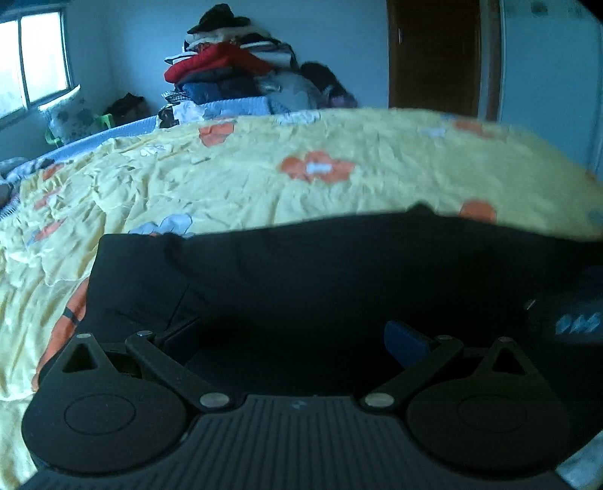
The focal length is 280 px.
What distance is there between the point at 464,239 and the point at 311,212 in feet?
0.468

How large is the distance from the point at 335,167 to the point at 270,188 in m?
0.095

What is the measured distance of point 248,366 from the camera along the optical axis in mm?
141

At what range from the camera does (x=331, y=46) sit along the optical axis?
1892 mm

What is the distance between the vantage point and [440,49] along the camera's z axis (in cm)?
172.6

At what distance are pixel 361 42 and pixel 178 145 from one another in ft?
7.184

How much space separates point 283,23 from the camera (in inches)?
69.52

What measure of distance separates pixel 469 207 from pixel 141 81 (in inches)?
117.06

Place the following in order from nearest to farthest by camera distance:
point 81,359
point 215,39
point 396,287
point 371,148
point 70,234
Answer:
point 81,359 < point 396,287 < point 70,234 < point 371,148 < point 215,39

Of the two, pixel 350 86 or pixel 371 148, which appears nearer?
pixel 371 148

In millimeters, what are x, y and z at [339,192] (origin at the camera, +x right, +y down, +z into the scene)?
(43, -65, 297)

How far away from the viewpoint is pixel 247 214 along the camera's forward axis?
0.900ft

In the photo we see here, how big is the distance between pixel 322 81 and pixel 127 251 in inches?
88.11

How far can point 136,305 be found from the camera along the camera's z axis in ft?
0.529

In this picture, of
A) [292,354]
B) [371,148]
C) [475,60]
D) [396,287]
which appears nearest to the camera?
[292,354]

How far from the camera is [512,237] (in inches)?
7.54

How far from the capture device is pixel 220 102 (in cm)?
91.2

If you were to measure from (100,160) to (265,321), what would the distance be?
63.7 cm

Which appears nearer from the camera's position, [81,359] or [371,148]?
[81,359]

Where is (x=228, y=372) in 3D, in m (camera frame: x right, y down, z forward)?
(-0.037, 0.064, 0.137)

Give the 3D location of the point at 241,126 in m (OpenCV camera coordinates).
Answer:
(-0.129, -0.279, 0.572)

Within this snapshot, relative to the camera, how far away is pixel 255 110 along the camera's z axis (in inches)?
34.79
